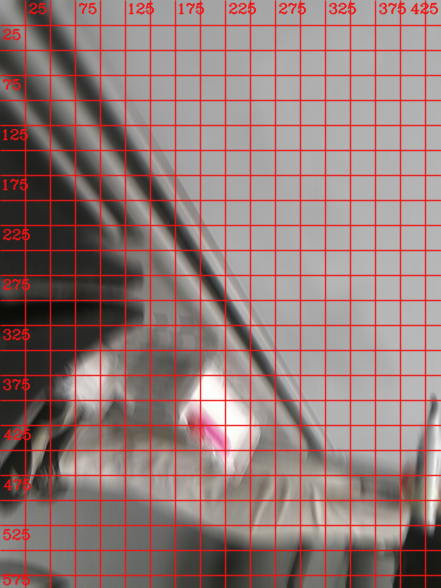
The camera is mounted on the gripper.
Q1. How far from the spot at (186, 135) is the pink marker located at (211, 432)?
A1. 465 mm

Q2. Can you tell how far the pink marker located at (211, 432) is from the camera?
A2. 657 mm

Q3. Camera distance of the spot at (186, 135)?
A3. 306 mm

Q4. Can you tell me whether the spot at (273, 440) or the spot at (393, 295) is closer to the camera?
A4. the spot at (393, 295)

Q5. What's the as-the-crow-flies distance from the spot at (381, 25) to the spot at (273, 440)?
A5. 658 mm

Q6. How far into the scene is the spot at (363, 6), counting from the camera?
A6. 210 mm

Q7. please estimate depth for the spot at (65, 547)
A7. 1343 mm

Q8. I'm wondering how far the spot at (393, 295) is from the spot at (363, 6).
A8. 204 mm

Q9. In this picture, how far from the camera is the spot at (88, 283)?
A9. 86 mm

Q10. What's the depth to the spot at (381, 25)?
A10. 213 mm

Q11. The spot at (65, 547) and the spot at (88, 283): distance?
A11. 1539 mm

